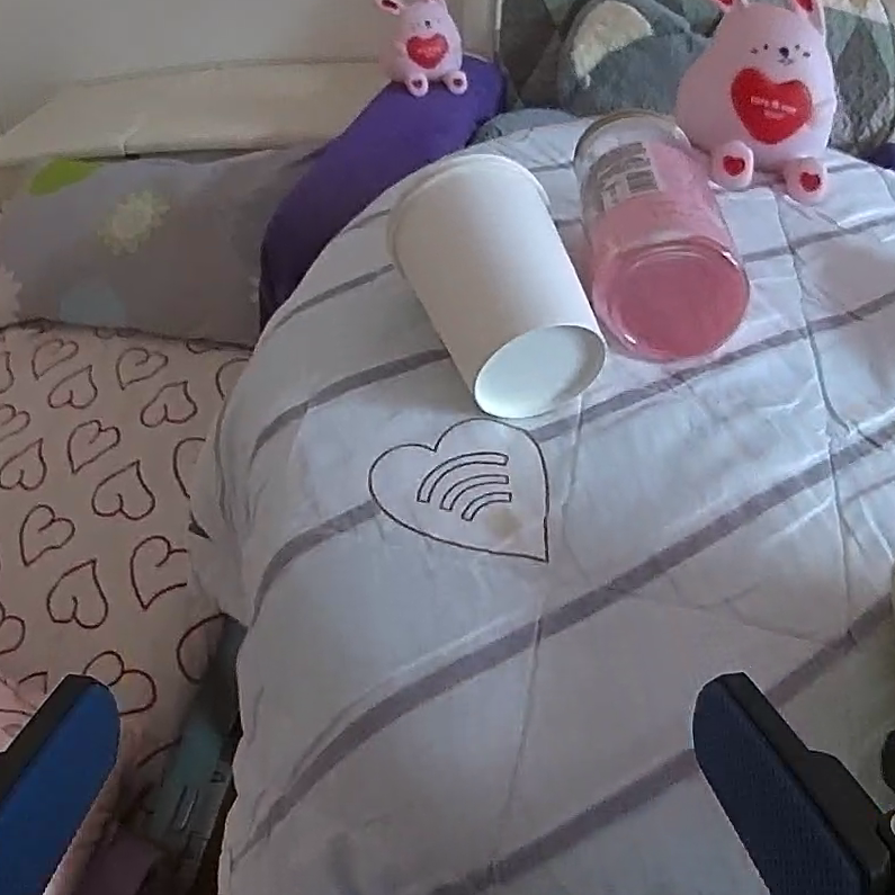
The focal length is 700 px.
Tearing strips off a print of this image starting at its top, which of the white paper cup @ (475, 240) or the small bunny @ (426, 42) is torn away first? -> the small bunny
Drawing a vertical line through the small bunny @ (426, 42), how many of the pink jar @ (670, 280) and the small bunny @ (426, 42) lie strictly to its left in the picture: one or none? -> none
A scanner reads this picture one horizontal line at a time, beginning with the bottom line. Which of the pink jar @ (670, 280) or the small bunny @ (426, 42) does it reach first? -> the pink jar
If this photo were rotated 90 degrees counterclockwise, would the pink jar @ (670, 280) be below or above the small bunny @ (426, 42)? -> above
